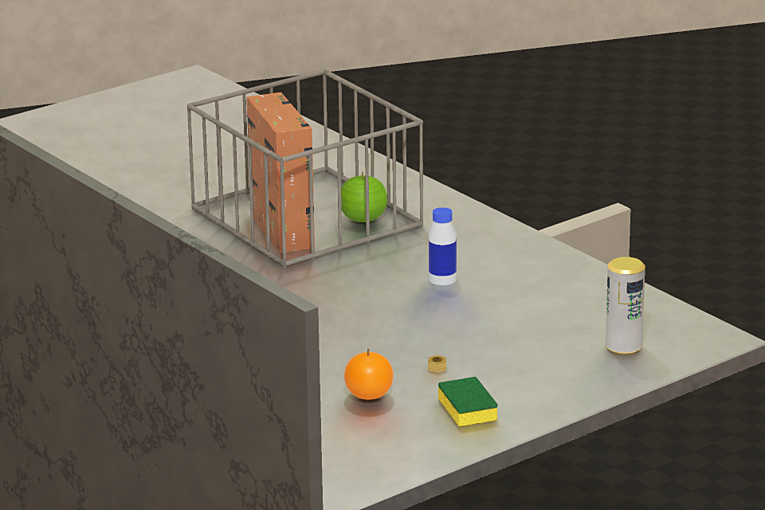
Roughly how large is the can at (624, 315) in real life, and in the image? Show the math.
Physical span ≈ 14.1 cm
Edge pixels: (623, 354), (626, 257)
Span in the image = sqrt((626 - 623)^2 + (354 - 257)^2) = 97 px
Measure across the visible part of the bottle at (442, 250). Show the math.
Physical span ≈ 12.0 cm
Edge pixels: (442, 207), (442, 284)
Span in the image = 284 - 207 = 77 px
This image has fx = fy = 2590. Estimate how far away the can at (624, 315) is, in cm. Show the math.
Distance = focal length * physical span / span in the image = 2590 * 14.1 / 97 = 376.5 cm
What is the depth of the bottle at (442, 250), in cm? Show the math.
Distance = focal length * physical span / span in the image = 2590 * 12.0 / 77 = 403.6 cm
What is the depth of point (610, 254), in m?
5.516
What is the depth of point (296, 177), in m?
4.006
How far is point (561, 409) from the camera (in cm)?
357.8
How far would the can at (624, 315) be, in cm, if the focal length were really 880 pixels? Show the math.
Distance = focal length * physical span / span in the image = 880 * 14.1 / 97 = 127.9 cm
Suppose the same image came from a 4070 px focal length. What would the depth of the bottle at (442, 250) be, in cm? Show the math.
Distance = focal length * physical span / span in the image = 4070 * 12.0 / 77 = 634.3 cm
